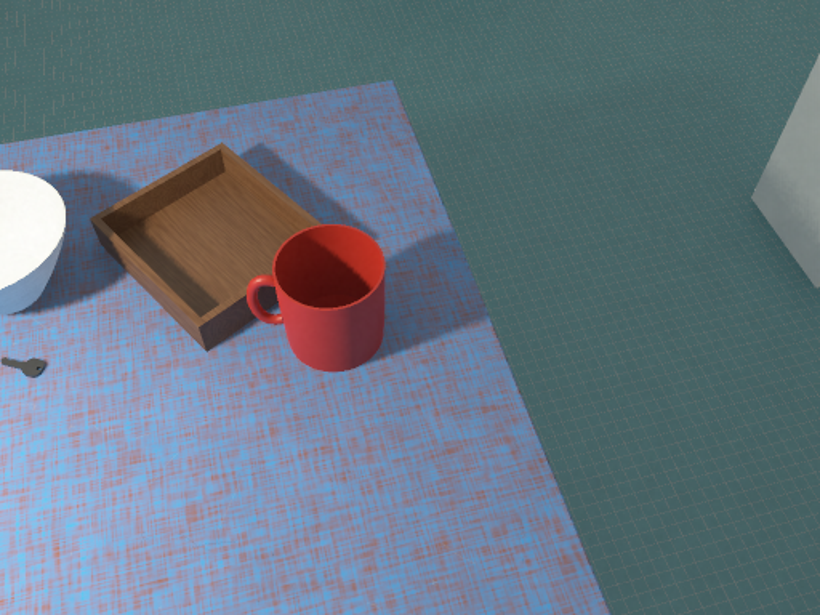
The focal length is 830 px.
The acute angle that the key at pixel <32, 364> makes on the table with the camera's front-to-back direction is 76°.
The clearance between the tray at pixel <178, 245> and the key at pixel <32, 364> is 4.5 in.
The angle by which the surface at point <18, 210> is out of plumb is 29°.
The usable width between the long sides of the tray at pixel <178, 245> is 5.8 in.
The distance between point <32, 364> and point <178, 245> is 7.1 in.
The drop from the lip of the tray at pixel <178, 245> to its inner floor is 1.3 in.
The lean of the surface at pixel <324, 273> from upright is 2°.
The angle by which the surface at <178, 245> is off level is 0°.
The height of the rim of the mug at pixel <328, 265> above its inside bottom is 3.8 in.
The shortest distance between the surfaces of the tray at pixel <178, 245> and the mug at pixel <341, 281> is 0.6 in.
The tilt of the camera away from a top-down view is 37°.
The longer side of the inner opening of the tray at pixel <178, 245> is 6.7 in.
